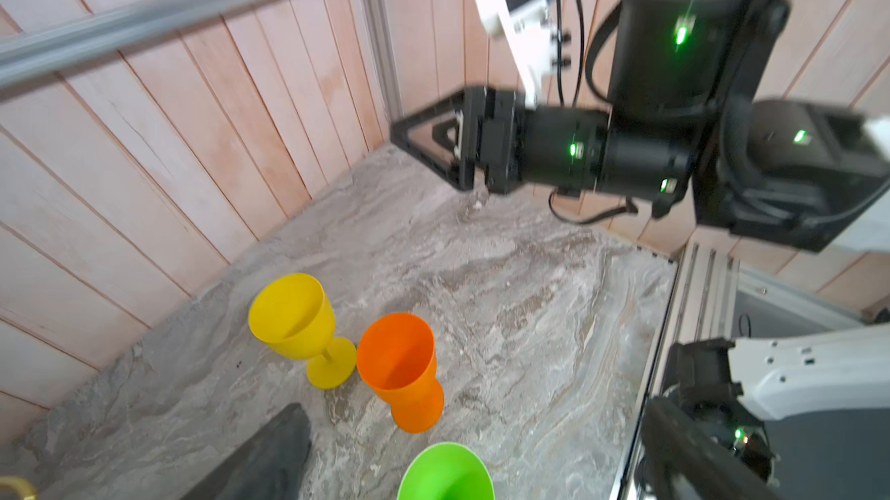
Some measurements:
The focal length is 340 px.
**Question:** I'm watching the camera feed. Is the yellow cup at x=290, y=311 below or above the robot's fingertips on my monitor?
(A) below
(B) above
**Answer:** B

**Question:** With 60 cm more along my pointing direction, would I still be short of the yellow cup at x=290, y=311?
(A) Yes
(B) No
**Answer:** B

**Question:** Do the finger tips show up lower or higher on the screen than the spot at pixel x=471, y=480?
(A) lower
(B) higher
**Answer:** B

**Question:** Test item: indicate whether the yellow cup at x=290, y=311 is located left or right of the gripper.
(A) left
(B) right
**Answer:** A

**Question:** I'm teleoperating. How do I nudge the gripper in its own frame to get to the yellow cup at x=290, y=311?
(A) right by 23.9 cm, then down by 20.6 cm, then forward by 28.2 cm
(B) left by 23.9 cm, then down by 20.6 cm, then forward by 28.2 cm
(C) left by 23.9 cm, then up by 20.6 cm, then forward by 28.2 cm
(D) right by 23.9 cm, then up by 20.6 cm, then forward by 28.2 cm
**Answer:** B

